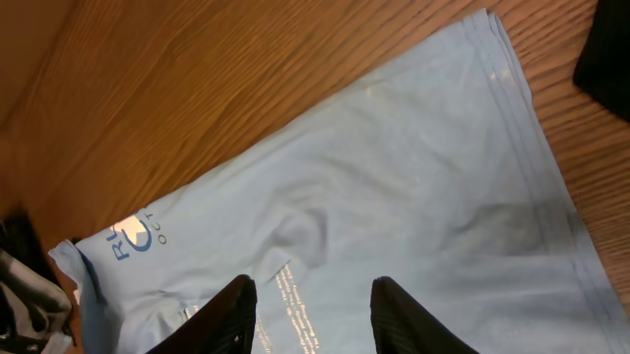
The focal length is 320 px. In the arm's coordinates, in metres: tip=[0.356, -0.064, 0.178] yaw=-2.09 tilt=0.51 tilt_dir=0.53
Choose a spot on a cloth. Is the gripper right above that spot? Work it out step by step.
Cloth: at (404, 187)
Going straight down, the gripper lands at: (413, 181)
Offset right in the image ≈ -0.008 m
Offset up in the image ≈ -0.007 m
Image right, in the arm's axes = (cos(yaw), sin(yaw)) = (cos(-2.09), sin(-2.09)) = (-0.496, -0.868)
Image up, in the arm's axes = (-sin(yaw), cos(yaw)) = (0.868, -0.496)
Move = offset right × image right + offset up × image up = -0.008 × (-0.496, -0.868) + (-0.007) × (0.868, -0.496) = (-0.002, 0.010) m
Target = tip + move = (0.356, -0.064) + (-0.002, 0.010) = (0.354, -0.054) m
Length of the move = √((-0.002)² + 0.010²) = 0.010 m
Lined up (within 0.02 m)? 0.010 < 0.02, so yes
